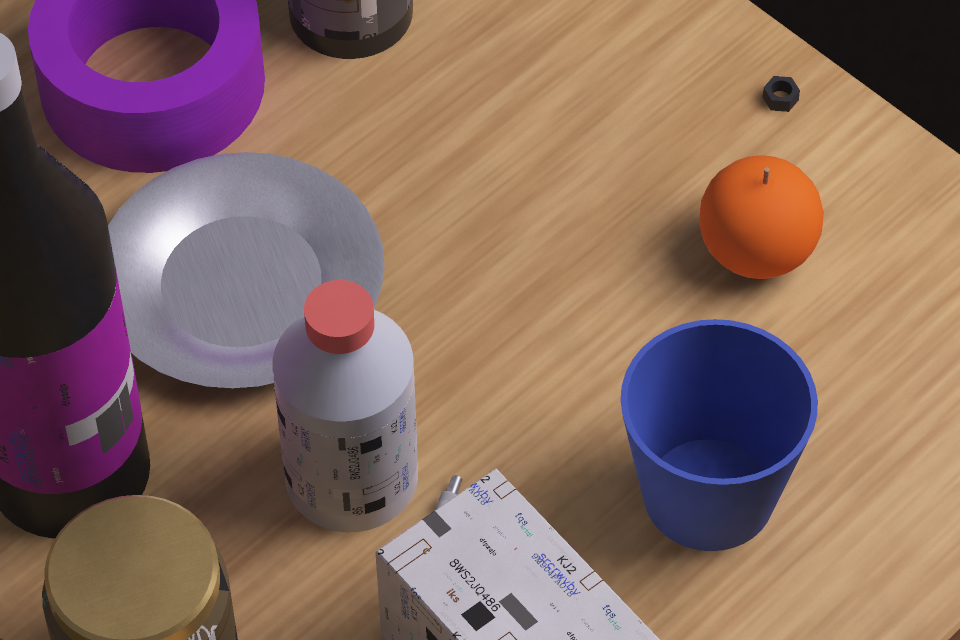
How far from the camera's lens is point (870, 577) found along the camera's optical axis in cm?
136.6

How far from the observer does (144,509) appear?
127.6 centimetres

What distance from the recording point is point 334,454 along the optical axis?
4.350 feet

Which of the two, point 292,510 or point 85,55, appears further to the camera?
point 85,55

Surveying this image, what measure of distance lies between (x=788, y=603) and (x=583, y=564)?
0.12m

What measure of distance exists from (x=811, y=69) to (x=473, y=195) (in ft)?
0.63

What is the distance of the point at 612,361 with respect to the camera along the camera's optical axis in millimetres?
1434

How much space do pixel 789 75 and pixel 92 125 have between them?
1.168 feet

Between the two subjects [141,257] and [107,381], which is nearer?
[107,381]

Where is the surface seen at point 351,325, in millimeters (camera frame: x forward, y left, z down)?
(1281, 55, 2)

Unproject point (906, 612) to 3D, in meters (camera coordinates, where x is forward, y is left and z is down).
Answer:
(1.356, -0.193, 0.133)

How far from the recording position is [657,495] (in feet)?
4.40

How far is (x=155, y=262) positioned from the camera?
1461mm

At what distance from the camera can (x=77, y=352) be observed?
126.7cm

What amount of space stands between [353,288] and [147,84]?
0.23 metres

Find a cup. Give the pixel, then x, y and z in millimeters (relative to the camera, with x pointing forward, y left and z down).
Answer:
(716, 428), at (1398, -111, 51)

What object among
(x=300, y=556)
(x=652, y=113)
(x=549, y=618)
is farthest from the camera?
(x=652, y=113)

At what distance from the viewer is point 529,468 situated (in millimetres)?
1400

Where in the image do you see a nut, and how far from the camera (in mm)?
(784, 87), 1525 mm
